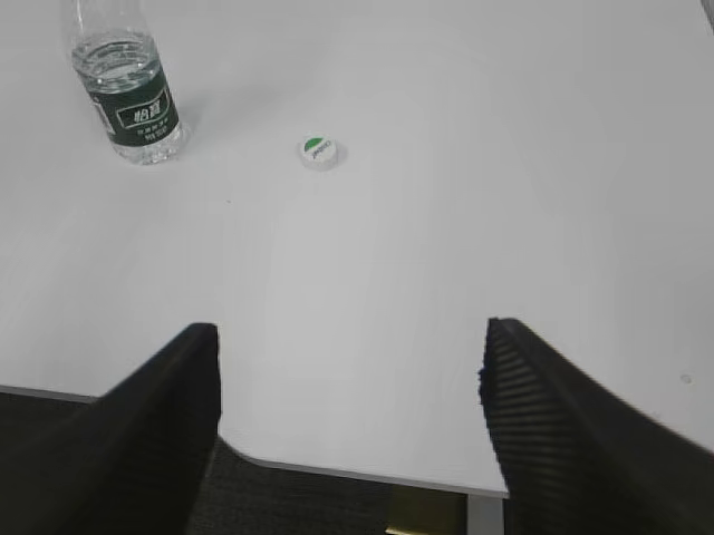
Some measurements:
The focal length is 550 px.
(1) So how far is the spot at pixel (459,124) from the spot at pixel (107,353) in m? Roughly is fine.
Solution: about 0.34 metres
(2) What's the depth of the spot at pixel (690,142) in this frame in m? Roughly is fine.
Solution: about 0.49 metres
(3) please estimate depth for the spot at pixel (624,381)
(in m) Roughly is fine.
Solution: about 0.36 metres
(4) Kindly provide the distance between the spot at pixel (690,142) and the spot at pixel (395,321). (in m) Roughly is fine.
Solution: about 0.32 metres
